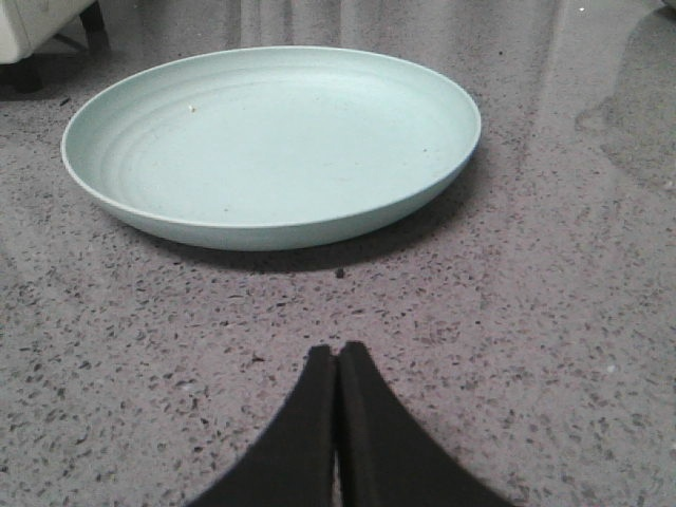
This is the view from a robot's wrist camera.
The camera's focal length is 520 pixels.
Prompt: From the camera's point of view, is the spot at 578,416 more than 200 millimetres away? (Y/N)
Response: N

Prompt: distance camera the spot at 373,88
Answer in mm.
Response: 324 millimetres

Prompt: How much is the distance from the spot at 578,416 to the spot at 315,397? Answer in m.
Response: 0.101 metres

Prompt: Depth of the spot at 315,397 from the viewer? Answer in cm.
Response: 8.9 centimetres

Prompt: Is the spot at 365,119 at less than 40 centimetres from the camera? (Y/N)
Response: Y

